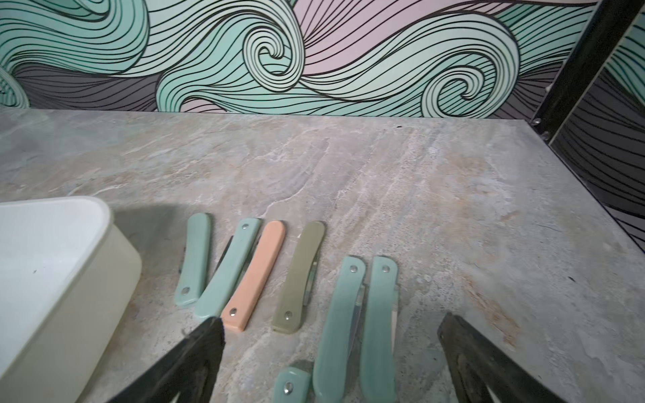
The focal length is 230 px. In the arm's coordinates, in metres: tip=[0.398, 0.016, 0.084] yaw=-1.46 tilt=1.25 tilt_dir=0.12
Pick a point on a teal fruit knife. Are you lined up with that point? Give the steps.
Teal fruit knife: pixel (341, 323)
Going straight down, the gripper lands at: (333, 368)
Offset right in the image ~ 0.007 m
Offset up in the image ~ 0.025 m
Image right, in the arm's axes = (cos(yaw), sin(yaw)) = (cos(-1.46), sin(-1.46)) = (0.111, -0.994)
Image up, in the arm's axes = (-sin(yaw), cos(yaw)) = (0.994, 0.111)
Move = offset right * image right + offset up * image up = 0.007 * (0.111, -0.994) + 0.025 * (0.994, 0.111) = (0.026, -0.004) m
Target = tip + move = (0.398, 0.016) + (0.026, -0.004) = (0.424, 0.012) m
Distance to move = sqrt(0.026**2 + (-0.004)**2) = 0.026 m
Lined up (within 0.02 m)? 0.026 >= 0.02, so no
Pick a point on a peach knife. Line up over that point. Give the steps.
Peach knife: pixel (238, 309)
Going straight down, the gripper lands at: (333, 368)
Offset right in the image ~ -0.073 m
Offset up in the image ~ 0.036 m
Image right, in the arm's axes = (cos(yaw), sin(yaw)) = (cos(-1.46), sin(-1.46)) = (0.111, -0.994)
Image up, in the arm's axes = (-sin(yaw), cos(yaw)) = (0.994, 0.111)
Move = offset right * image right + offset up * image up = -0.073 * (0.111, -0.994) + 0.036 * (0.994, 0.111) = (0.028, 0.077) m
Target = tip + move = (0.398, 0.016) + (0.028, 0.077) = (0.426, 0.093) m
Distance to move = sqrt(0.028**2 + 0.077**2) = 0.082 m
Lined up already (within 0.02 m)? 0.082 >= 0.02, so no
